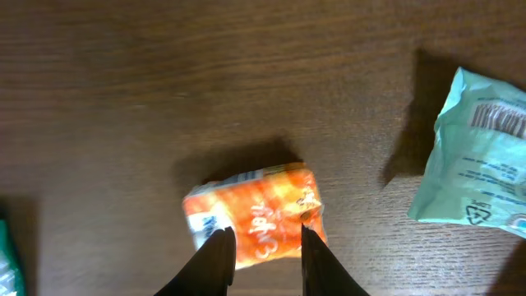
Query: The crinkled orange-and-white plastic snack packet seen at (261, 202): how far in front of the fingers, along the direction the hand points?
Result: Estimated 1.9 in.
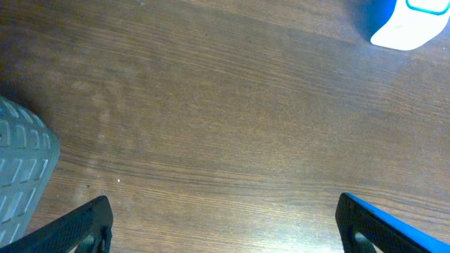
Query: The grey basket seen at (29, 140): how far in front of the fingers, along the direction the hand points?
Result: Estimated 4.4 in.
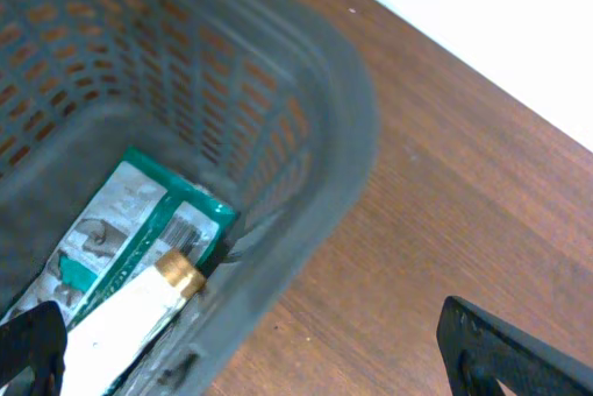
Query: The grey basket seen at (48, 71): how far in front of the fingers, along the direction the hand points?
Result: Estimated 11.4 in.
